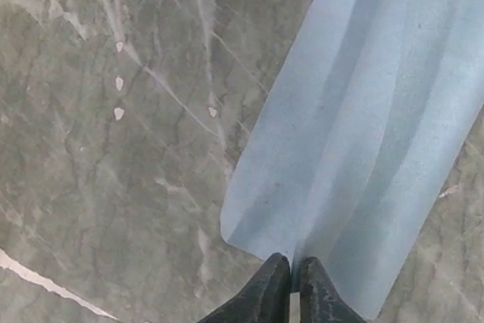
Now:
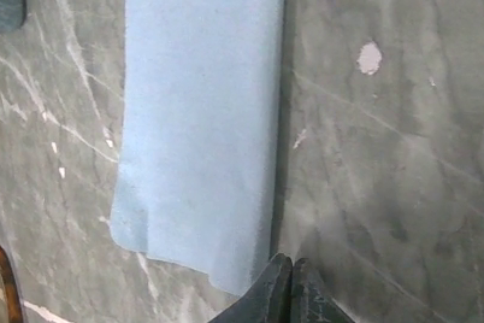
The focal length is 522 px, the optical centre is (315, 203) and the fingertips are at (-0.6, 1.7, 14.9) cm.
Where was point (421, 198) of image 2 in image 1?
out of view
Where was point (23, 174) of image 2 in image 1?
[45, 92]
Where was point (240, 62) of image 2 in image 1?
[440, 115]
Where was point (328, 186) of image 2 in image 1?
[460, 237]
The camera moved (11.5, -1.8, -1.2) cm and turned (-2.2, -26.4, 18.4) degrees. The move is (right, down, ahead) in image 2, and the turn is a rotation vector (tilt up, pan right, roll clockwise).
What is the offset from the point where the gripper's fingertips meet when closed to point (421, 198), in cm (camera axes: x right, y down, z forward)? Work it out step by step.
Match in image 1: out of view, so can't triangulate
Depth ≈ 13.1 cm
Right of the camera = (x - centre x) × depth / focal length = (421 - 315) × 13.1 / 522 = 2.7 cm
Down from the camera = (y - centre y) × depth / focal length = (198 - 203) × 13.1 / 522 = -0.1 cm
From the fingertips = (right, down, depth) - fingertips = (2.7, -0.1, 13.1) - (-0.6, 1.7, 14.9) = (3.3, -1.8, -1.8) cm
Between the fingers? no
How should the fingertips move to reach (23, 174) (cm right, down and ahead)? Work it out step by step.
Match in image 1: (45, 92)
Lens distortion: small
Corrected for the turn = (45, 92) rotated by (2.2, 26.4, -18.4) degrees = (281, 131)
Shift in x = 281 - 23 = 258 px
Pixels from centre = 281 - 315 = -34 px
Depth = (focal length × move right - pixels from centre × move ahead) / shift = (522 × 11.5 - (-34) × (-1.2)) / 258 = (6003 - 40.8) / 258 = 5962.2 / 258 = 23.1 cm
Right of the camera = (x - centre x) × depth / focal length = (23 - 315) × 23.1 / 522 = -12.9 cm
Down from the camera = (y - centre y) × depth / focal length = (174 - 203) × 23.1 / 522 = -1.3 cm
From the fingertips = (right, down, depth) - fingertips = (-12.9, -1.3, 23.1) - (-0.6, 1.7, 14.9) = (-12.3, -3.0, 8.2) cm
Between the fingers? no
